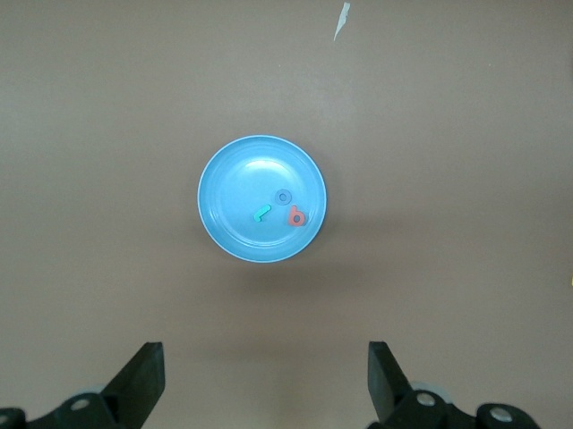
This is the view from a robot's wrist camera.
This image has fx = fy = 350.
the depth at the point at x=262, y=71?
52.1 centimetres
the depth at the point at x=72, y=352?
61.6 centimetres
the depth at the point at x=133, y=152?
54.8 centimetres
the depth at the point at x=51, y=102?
53.8 centimetres
